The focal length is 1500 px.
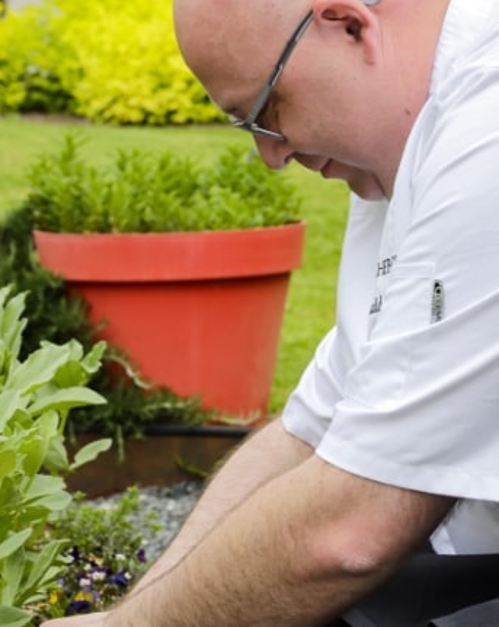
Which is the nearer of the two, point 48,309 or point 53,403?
point 53,403

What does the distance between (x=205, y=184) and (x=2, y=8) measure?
364 centimetres

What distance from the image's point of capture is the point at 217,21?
5.27 ft

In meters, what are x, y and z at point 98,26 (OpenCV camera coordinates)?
(-0.66, -1.25, 6.50)

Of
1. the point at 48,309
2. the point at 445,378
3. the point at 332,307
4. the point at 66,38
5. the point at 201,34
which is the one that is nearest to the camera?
the point at 445,378

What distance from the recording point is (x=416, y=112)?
158 centimetres

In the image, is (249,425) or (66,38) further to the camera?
(66,38)

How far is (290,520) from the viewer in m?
1.40

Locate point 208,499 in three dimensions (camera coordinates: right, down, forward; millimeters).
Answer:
(-53, 242, 1959)

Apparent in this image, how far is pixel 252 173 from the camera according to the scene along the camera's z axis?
158 inches

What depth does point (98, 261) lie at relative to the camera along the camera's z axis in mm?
3627

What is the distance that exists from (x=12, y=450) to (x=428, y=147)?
1.72 ft

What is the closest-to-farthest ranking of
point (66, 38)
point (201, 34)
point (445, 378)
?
1. point (445, 378)
2. point (201, 34)
3. point (66, 38)

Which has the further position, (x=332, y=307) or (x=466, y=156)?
(x=332, y=307)

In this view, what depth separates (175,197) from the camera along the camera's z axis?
386 cm

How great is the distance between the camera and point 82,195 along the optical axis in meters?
3.74

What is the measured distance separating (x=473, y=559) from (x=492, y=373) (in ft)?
1.57

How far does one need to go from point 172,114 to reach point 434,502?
5281 mm

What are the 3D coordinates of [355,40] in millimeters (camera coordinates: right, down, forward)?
(110, -284, 1557)

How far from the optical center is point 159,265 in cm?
363

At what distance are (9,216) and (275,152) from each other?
221 centimetres

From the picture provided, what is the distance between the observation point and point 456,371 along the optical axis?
1.35 metres

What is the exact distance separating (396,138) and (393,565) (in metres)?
0.47
